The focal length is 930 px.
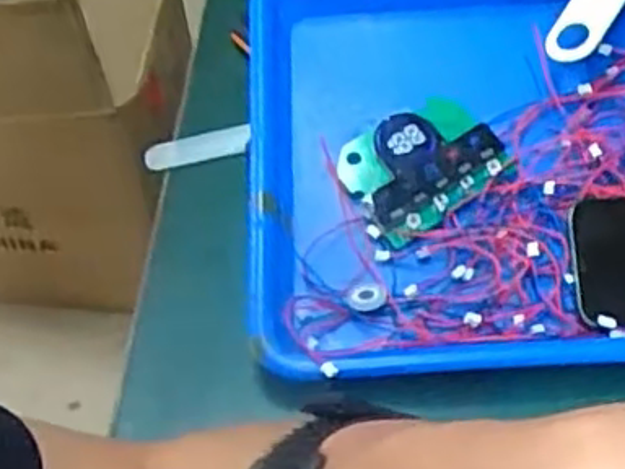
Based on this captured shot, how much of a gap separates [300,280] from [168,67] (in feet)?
2.81

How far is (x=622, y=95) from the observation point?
51.1 cm

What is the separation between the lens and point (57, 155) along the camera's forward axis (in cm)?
110.9

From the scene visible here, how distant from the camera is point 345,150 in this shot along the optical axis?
51.2 centimetres

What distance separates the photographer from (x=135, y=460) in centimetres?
32.6

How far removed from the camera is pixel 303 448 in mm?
262

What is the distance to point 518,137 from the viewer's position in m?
0.51

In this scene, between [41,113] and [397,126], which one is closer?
[397,126]

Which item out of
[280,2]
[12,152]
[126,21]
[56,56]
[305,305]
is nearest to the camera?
[305,305]

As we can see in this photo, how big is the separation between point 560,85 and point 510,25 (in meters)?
0.06

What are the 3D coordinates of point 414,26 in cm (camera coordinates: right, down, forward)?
(6.2, -12.6, 56.2)

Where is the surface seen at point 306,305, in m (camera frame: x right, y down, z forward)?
(-0.003, 0.036, 0.468)

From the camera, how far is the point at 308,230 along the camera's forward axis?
497mm

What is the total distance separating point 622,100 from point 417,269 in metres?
0.15

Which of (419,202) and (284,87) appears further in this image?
(284,87)

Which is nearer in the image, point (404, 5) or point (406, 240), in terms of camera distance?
point (406, 240)

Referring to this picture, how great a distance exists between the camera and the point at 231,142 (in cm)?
56.3

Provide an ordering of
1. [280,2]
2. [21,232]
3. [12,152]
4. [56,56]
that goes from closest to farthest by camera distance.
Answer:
[280,2] < [56,56] < [12,152] < [21,232]

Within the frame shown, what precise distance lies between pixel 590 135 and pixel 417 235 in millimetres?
112

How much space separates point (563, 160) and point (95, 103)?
0.69m

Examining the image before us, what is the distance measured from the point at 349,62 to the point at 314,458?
36.2 centimetres

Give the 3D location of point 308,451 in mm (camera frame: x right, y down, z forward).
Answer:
(-1, 61, 259)

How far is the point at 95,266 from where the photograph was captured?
127.8 centimetres
